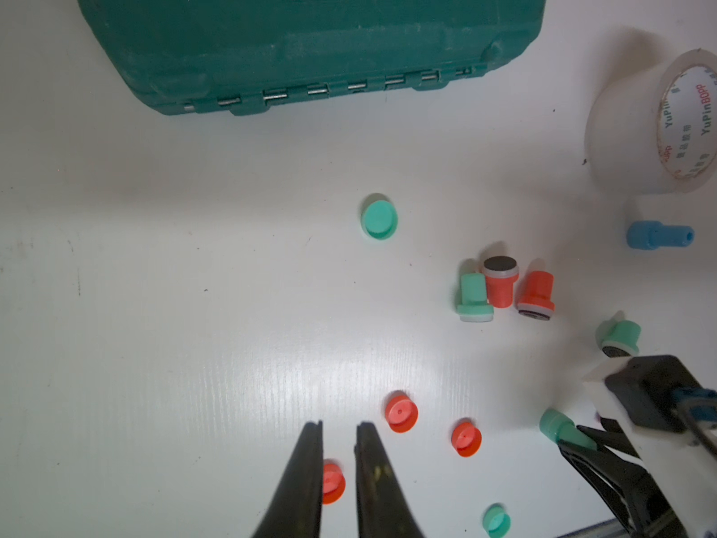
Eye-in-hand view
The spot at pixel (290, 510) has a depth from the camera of 6.1 cm.
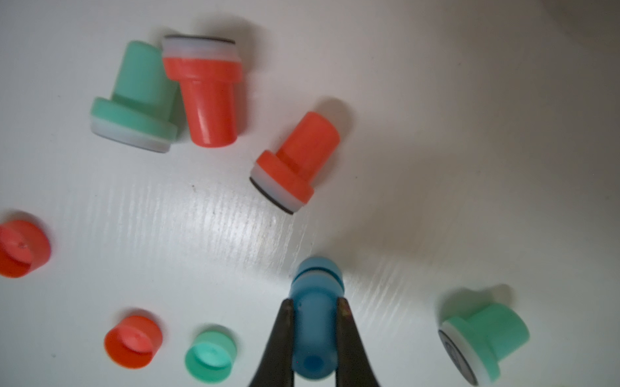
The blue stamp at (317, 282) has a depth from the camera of 9.3 cm.
